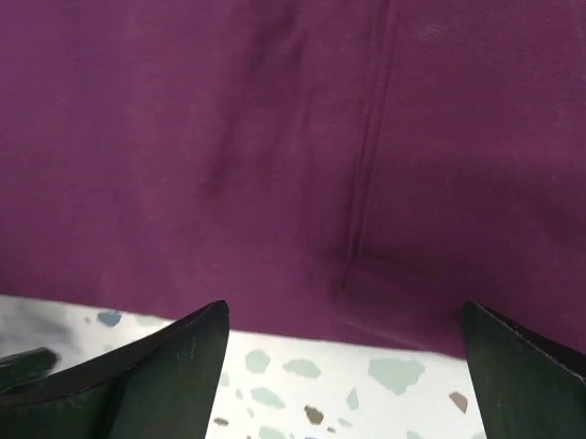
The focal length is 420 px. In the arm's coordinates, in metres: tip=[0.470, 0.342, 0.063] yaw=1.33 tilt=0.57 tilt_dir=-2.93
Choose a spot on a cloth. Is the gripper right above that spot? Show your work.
Cloth: pixel (347, 169)
Where the gripper would land: (365, 277)
Error right in the image ≈ -0.008 m
Error up in the image ≈ 0.044 m
Image right, in the arm's axes = (cos(yaw), sin(yaw)) = (cos(1.33), sin(1.33)) = (0.238, 0.971)
Image up, in the arm's axes = (-sin(yaw), cos(yaw)) = (-0.971, 0.238)
Move = error right * image right + error up * image up = -0.008 * (0.238, 0.971) + 0.044 * (-0.971, 0.238) = (-0.045, 0.003) m
New position = tip + move = (0.470, 0.342) + (-0.045, 0.003) = (0.425, 0.345) m
Distance to move = sqrt((-0.045)^2 + 0.003^2) = 0.045 m
Lined up (within 0.02 m)? 0.045 >= 0.02, so no
